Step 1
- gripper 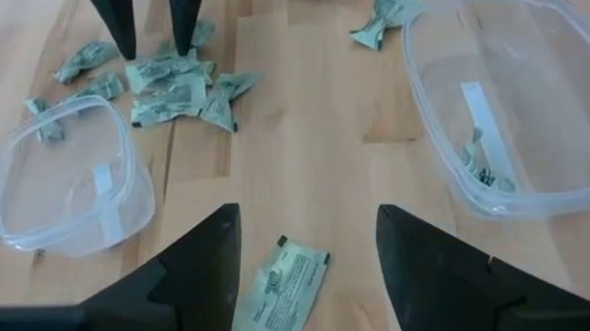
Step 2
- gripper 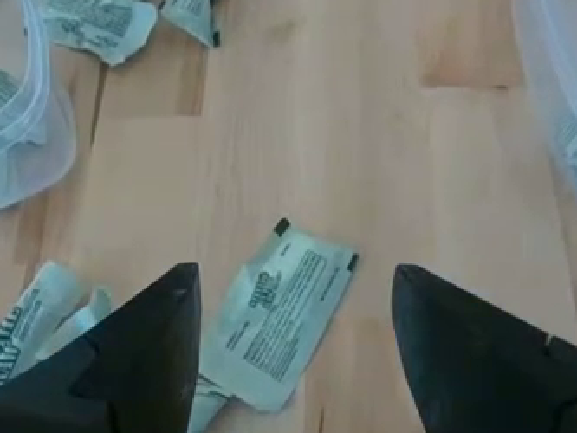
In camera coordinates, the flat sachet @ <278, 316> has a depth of 18.8 centimeters.
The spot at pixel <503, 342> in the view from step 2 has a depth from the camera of 7.6 centimeters.
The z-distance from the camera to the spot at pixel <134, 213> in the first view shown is 25.0 centimeters.
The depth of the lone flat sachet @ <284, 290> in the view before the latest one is 22.5 centimeters.
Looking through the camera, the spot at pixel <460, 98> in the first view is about 27.4 centimeters away.
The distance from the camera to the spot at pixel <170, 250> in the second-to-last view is 7.7 centimeters.
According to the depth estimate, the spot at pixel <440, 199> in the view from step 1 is 24.2 centimeters from the camera.
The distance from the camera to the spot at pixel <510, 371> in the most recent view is 7.0 centimeters.
